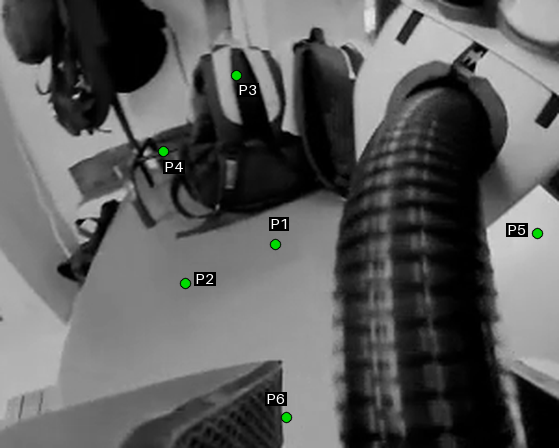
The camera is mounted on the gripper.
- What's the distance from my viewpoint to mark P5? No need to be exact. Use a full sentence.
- The picture puts mark P5 at a depth of 48 cm.
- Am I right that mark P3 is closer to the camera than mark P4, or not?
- yes
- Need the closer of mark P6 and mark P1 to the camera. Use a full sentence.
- In this photo, of mark P6 and mark P1, the one closer to the camera is mark P6.
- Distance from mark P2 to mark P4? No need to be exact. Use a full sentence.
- Taking depth into account, mark P4 and mark P2 are 76 cm apart.
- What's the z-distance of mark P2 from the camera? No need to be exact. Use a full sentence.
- From the lens, mark P2 is about 66 cm away.
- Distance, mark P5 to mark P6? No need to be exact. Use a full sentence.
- As the crow flies, mark P5 to mark P6 is 68 cm.
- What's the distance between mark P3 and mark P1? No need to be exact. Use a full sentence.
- Between mark P3 and mark P1, the distance is 42 cm.
